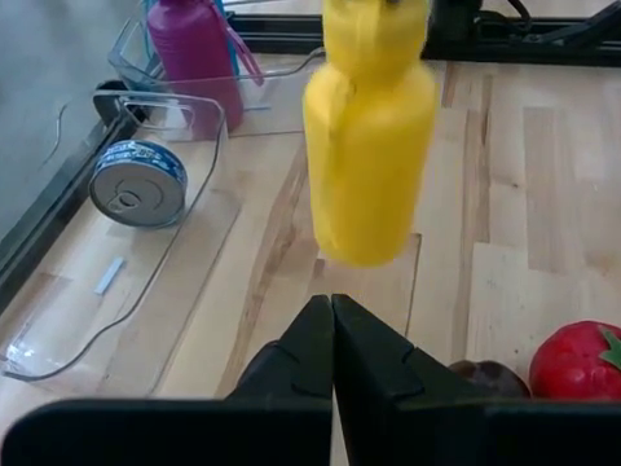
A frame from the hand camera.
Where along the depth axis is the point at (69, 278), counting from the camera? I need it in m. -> 0.389
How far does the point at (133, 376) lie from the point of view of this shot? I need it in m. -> 0.327
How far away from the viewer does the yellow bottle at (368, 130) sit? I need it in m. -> 0.197
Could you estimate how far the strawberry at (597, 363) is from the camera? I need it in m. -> 0.243
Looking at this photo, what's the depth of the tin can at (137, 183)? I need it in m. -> 0.371
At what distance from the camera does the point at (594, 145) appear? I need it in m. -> 0.427
